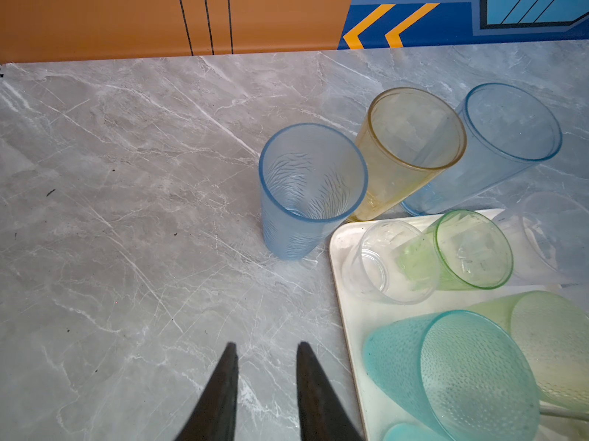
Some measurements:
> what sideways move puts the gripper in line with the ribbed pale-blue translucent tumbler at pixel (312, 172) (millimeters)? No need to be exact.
48 millimeters right
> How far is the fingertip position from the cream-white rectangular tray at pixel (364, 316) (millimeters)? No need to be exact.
Approximately 224 millimeters
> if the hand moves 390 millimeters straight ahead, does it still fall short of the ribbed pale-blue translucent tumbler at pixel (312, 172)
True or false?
False
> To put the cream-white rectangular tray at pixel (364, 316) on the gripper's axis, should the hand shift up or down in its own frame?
Down
